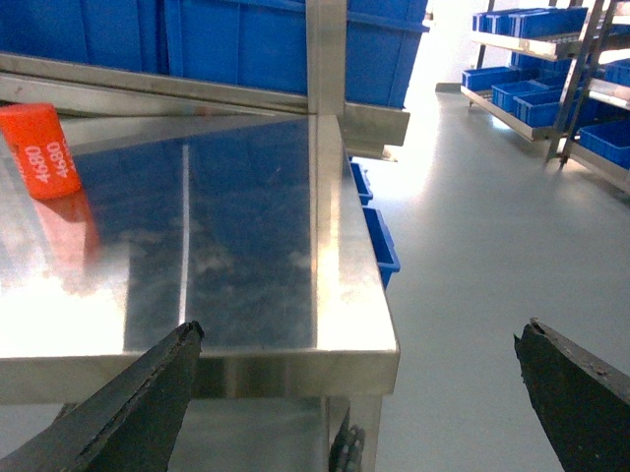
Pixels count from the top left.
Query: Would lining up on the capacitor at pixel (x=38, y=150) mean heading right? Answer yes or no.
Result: No
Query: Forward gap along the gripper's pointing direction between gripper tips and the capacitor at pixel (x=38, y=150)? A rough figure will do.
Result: ~29 centimetres
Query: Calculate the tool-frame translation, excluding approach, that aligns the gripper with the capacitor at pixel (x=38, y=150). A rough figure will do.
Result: 28 centimetres left and 4 centimetres down
